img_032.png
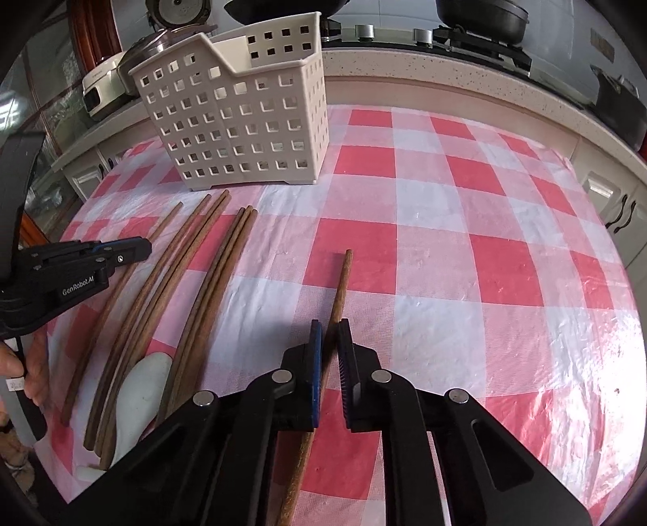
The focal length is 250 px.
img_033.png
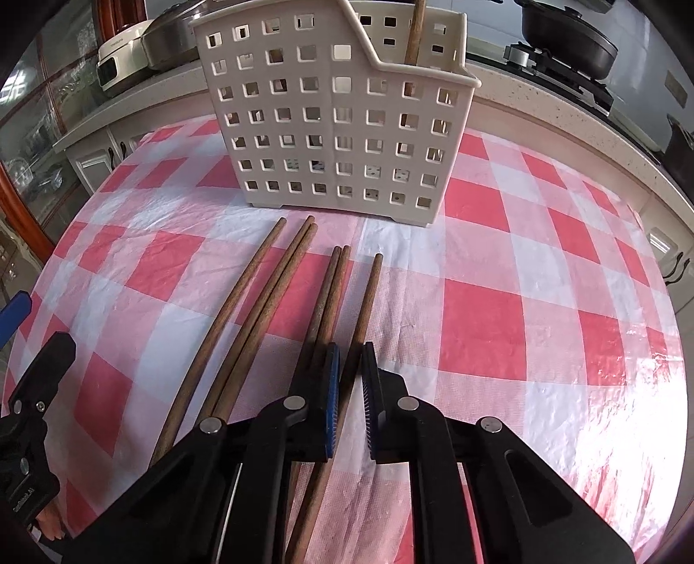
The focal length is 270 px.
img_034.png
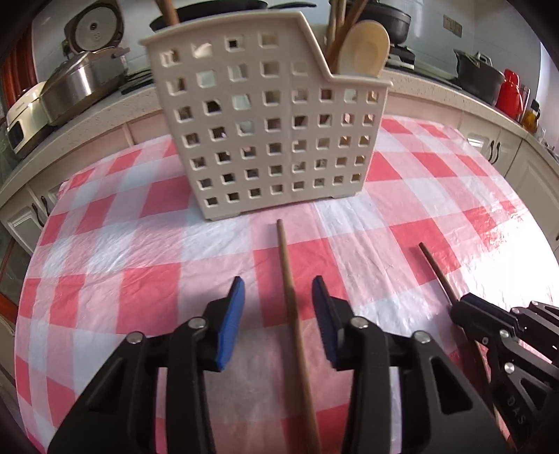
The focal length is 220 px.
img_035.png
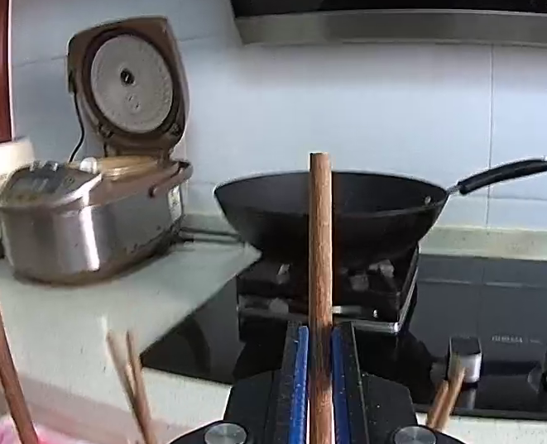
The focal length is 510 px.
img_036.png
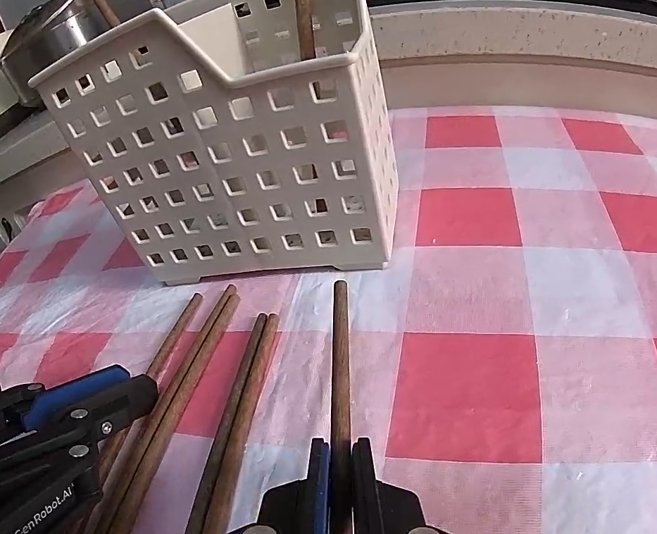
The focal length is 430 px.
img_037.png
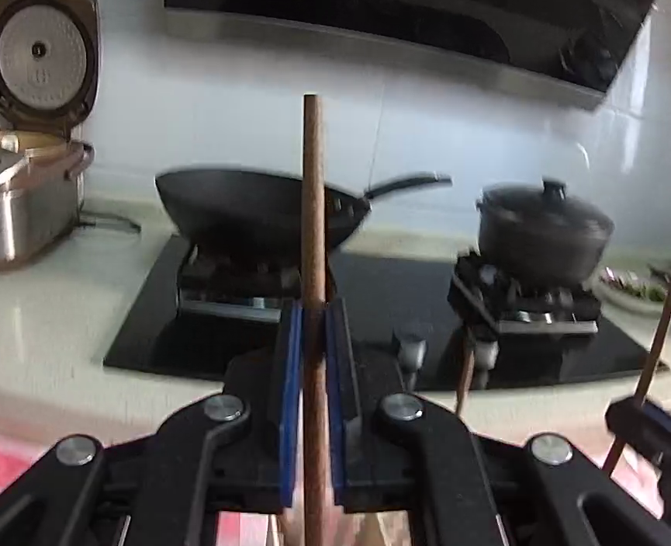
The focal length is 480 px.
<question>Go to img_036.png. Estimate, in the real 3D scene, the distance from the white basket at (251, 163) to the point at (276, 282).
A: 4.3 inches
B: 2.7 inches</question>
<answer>B: 2.7 inches</answer>
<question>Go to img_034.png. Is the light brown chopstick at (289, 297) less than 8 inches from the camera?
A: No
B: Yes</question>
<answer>B: Yes</answer>
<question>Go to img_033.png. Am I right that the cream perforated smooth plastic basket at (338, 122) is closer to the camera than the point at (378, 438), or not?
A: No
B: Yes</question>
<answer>A: No</answer>
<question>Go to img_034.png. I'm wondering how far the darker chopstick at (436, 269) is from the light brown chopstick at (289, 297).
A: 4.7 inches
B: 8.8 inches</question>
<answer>A: 4.7 inches</answer>
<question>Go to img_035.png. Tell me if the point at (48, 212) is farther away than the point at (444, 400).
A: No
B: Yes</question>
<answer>B: Yes</answer>
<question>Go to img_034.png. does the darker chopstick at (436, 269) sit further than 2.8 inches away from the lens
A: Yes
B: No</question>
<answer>A: Yes</answer>
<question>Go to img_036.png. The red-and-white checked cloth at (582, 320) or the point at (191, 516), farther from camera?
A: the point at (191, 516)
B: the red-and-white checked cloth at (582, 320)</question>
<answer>B: the red-and-white checked cloth at (582, 320)</answer>
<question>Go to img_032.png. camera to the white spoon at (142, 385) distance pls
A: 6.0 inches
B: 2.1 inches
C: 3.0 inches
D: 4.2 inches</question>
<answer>D: 4.2 inches</answer>
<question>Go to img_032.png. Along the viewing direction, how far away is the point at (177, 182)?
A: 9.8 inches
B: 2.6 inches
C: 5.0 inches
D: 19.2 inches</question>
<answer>A: 9.8 inches</answer>
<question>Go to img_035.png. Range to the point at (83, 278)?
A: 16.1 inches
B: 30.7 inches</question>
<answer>B: 30.7 inches</answer>
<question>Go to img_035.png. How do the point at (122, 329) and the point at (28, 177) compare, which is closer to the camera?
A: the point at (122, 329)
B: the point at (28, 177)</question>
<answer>A: the point at (122, 329)</answer>
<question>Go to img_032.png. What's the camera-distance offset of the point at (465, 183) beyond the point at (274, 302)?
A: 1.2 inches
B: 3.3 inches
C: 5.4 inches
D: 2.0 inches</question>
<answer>D: 2.0 inches</answer>
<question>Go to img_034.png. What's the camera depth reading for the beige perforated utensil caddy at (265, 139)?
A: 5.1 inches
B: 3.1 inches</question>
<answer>A: 5.1 inches</answer>
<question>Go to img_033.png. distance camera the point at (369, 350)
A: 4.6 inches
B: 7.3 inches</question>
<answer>A: 4.6 inches</answer>
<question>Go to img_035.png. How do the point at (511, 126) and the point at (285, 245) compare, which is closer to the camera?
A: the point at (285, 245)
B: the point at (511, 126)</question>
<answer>A: the point at (285, 245)</answer>
